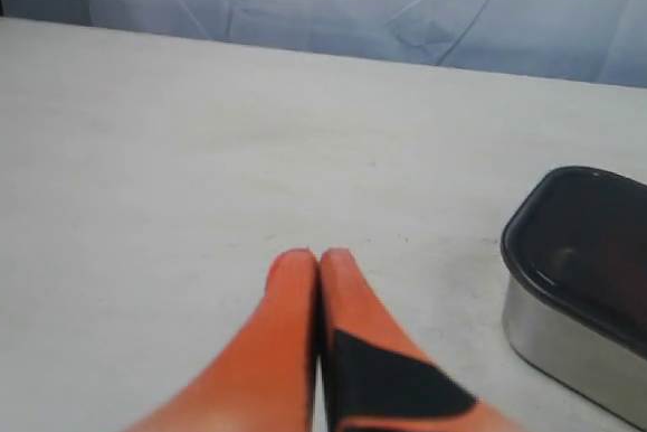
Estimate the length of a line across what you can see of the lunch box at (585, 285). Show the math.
Actual span ~ 15.1 cm
Opposite edges: (585, 167), (585, 396)
Span in the image = 396 - 167 = 229 px
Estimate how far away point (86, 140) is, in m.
0.480
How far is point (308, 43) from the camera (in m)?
0.761
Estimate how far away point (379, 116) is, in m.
0.572
